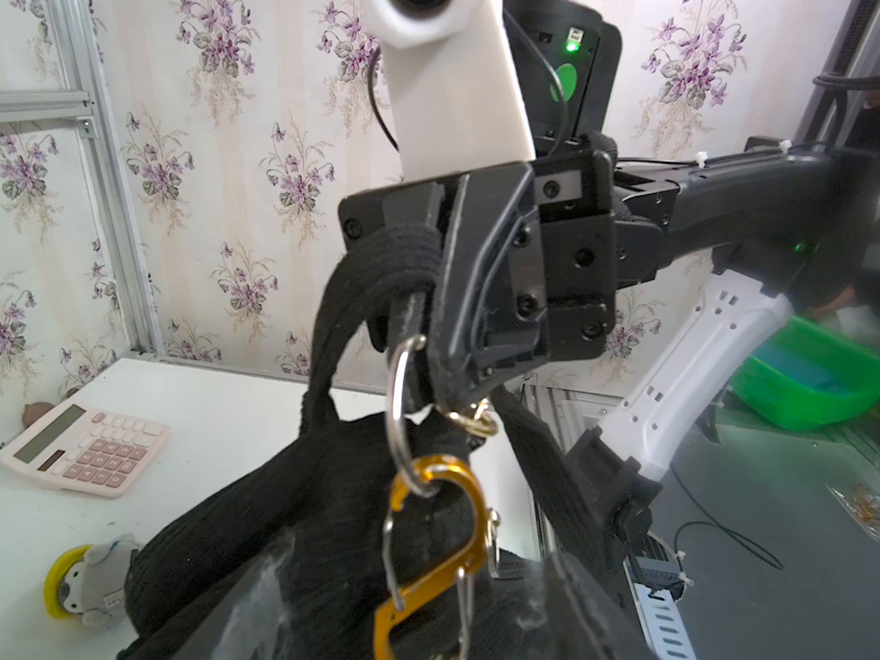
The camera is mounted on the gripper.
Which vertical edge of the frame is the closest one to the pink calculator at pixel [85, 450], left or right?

left

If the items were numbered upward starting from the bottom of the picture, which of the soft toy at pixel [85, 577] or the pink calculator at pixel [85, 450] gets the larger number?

the pink calculator

